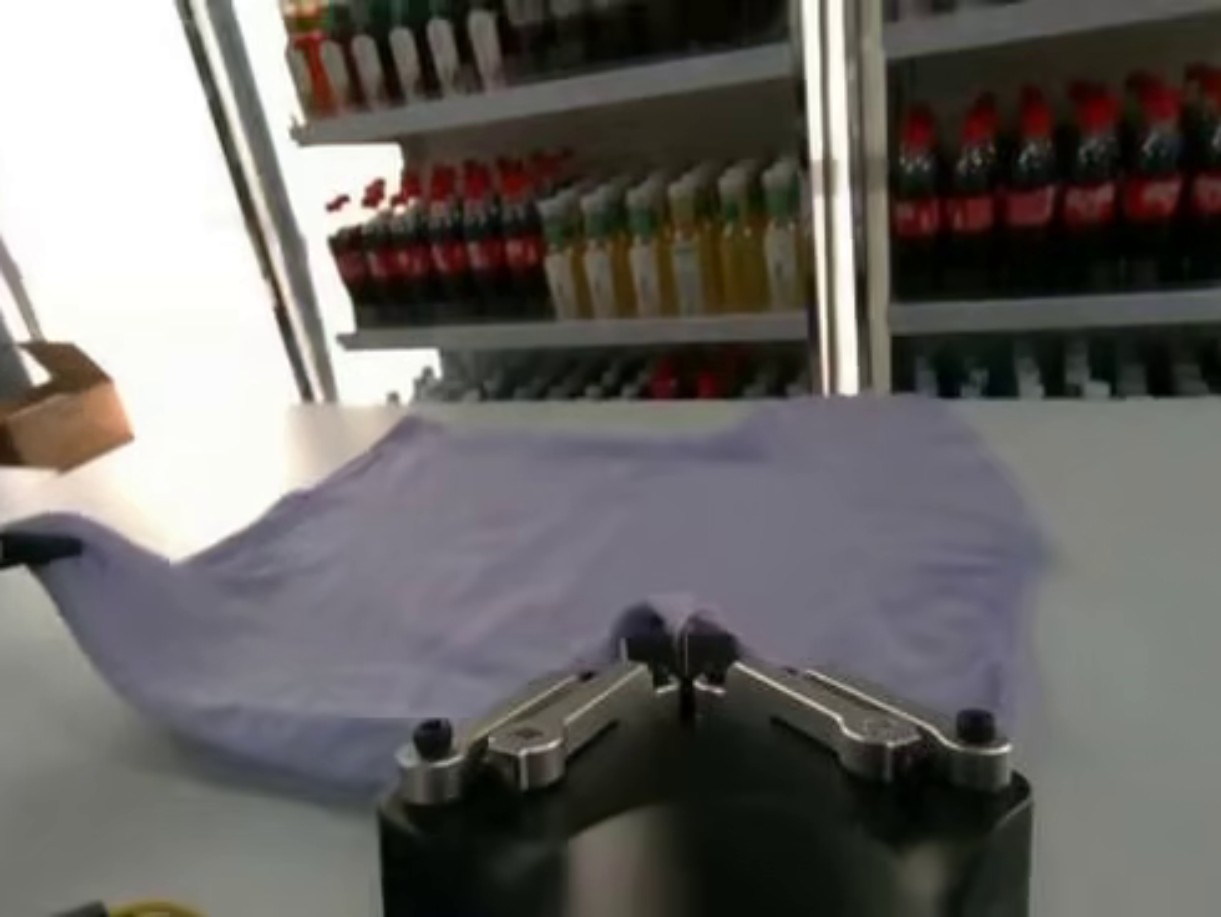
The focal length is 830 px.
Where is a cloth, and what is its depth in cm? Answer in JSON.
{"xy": [439, 574], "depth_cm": 54.0}
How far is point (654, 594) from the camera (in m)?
0.486
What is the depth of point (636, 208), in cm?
125.9
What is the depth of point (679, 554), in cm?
52.5
